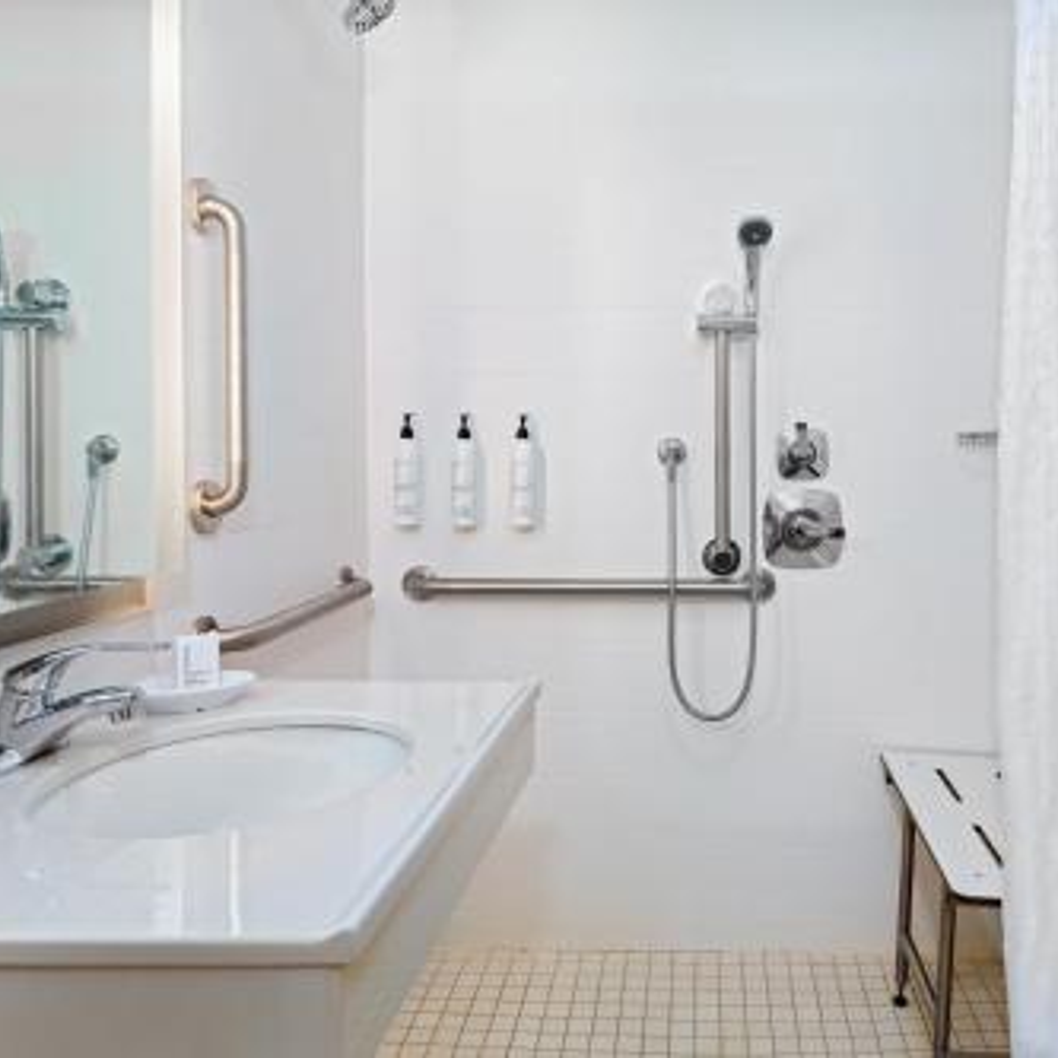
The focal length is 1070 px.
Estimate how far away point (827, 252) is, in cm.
207.1
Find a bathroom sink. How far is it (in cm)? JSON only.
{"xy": [220, 779], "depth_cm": 126.1}
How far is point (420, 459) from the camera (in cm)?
216.2
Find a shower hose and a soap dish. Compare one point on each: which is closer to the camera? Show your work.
Shower hose: pixel (751, 576), depth ≈ 208.2 cm
Soap dish: pixel (195, 694), depth ≈ 132.7 cm
Depths: 132.7 < 208.2
Closer: soap dish
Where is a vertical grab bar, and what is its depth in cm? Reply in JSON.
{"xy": [233, 363], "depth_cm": 160.0}
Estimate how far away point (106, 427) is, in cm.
142.0
